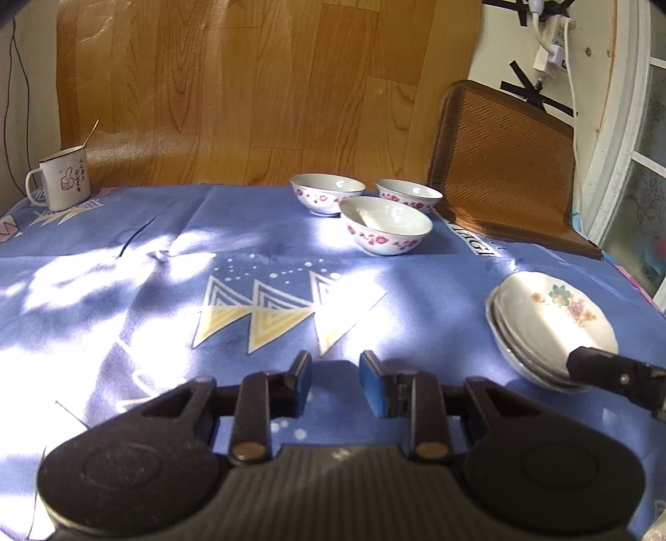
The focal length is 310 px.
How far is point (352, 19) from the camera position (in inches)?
13.85

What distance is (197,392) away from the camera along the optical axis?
0.272 ft

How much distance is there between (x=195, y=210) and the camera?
0.342 meters

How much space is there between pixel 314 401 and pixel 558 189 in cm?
66.0

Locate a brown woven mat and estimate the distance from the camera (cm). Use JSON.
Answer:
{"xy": [504, 167], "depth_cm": 49.5}

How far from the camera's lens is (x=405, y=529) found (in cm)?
3.7

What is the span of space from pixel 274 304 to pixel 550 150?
0.610 metres

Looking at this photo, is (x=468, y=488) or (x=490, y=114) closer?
(x=468, y=488)

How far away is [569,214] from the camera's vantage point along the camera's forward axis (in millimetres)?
556

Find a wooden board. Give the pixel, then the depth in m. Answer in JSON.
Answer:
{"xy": [250, 83], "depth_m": 0.404}

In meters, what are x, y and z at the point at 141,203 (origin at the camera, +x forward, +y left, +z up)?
(0.345, 0.267, 0.111)

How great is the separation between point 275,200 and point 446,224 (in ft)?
0.761

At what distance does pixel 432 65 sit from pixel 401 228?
0.333m

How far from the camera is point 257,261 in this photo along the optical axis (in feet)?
0.856

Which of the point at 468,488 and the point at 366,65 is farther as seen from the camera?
the point at 366,65

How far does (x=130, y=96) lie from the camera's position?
36.5cm

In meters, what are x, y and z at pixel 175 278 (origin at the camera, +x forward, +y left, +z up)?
(0.229, 0.134, 0.006)

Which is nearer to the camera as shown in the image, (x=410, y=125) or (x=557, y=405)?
(x=557, y=405)

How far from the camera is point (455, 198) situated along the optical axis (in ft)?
1.658

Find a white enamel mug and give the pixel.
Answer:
(63,179)
